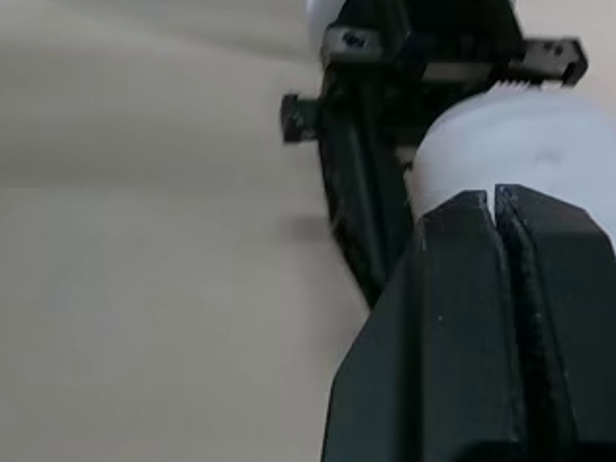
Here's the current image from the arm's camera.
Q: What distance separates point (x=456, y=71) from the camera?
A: In this image, the depth of point (x=456, y=71) is roughly 195 mm.
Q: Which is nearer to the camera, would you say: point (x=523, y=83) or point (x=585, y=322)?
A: Between point (x=523, y=83) and point (x=585, y=322), the lens is nearest to point (x=585, y=322).
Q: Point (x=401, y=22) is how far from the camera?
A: Seen from the camera, point (x=401, y=22) lies at a depth of 188 mm.
